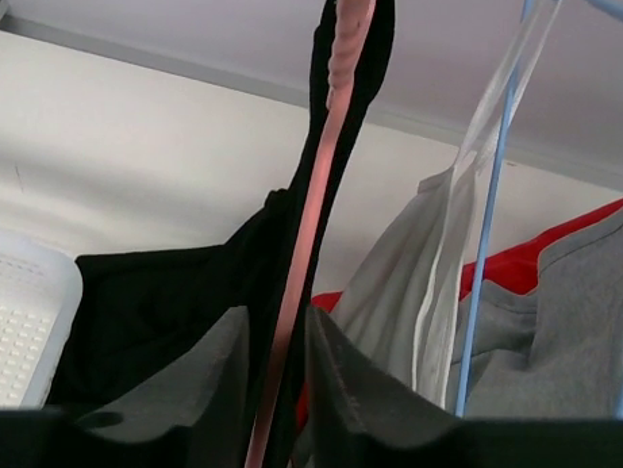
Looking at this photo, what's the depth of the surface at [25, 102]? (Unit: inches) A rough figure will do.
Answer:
24 in
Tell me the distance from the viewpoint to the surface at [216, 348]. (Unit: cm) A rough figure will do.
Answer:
11 cm
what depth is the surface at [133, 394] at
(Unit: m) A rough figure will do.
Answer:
0.08 m
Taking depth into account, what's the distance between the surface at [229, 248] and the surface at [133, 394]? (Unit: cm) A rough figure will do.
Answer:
45 cm
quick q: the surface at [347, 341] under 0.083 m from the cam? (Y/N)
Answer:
N
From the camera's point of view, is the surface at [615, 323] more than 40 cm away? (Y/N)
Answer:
N
